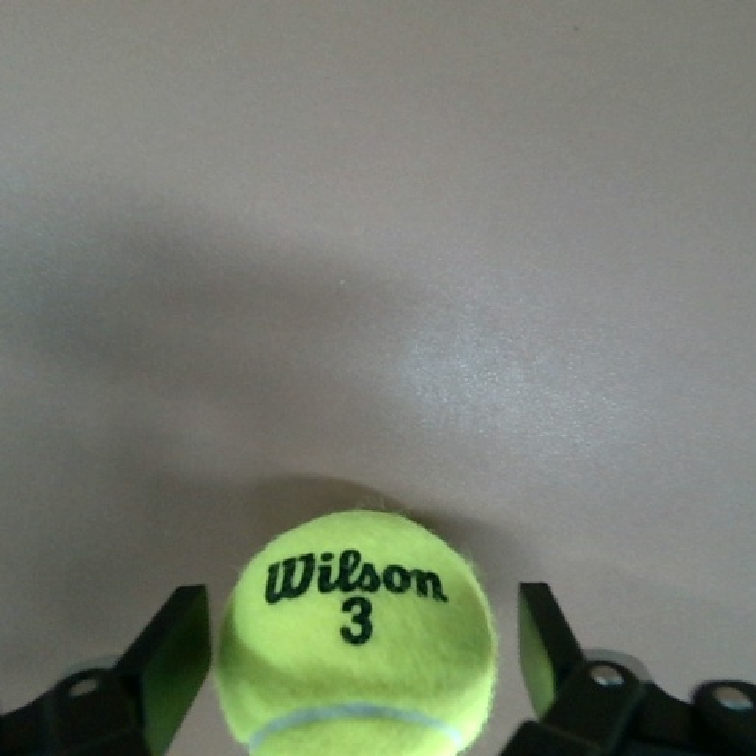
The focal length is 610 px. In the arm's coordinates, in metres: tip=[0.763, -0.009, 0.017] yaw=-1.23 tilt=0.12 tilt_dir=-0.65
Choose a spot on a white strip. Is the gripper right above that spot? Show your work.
White strip: pixel (345, 709)
Going straight down, the gripper lands at: (363, 602)
Offset right in the picture ≈ -0.006 m
Offset up in the picture ≈ -0.004 m
Picture right, in the arm's axes = (cos(yaw), sin(yaw)) = (cos(-1.23), sin(-1.23)) = (0.334, -0.942)
Picture up, in the arm's axes = (-sin(yaw), cos(yaw)) = (0.942, 0.334)
Move = offset right × picture right + offset up × picture up = -0.006 × (0.334, -0.942) + (-0.004) × (0.942, 0.334) = (-0.006, 0.004) m
Goal = tip + move = (0.763, -0.009) + (-0.006, 0.004) = (0.757, -0.005) m
Distance to move = √((-0.006)² + 0.004²) = 0.007 m
Lined up (within 0.02 m)? 0.007 < 0.02, so yes
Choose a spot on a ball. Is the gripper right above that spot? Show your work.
Ball: pixel (359, 644)
Going straight down, the gripper lands at: (363, 602)
Offset right in the picture ≈ -0.003 m
Offset up in the picture ≈ 0.007 m, ignoring height (the point only appears below the landing spot because of the viewpoint)
Picture right, in the arm's axes = (cos(yaw), sin(yaw)) = (cos(-1.23), sin(-1.23)) = (0.334, -0.942)
Picture up, in the arm's axes = (-sin(yaw), cos(yaw)) = (0.942, 0.334)
Move = offset right × picture right + offset up × picture up = -0.003 × (0.334, -0.942) + 0.007 × (0.942, 0.334) = (0.006, 0.005) m
Goal = tip + move = (0.763, -0.009) + (0.006, 0.005) = (0.769, -0.004) m
Distance to move = √(0.006² + 0.005²) = 0.008 m
Lined up (within 0.02 m)? 0.008 < 0.02, so yes
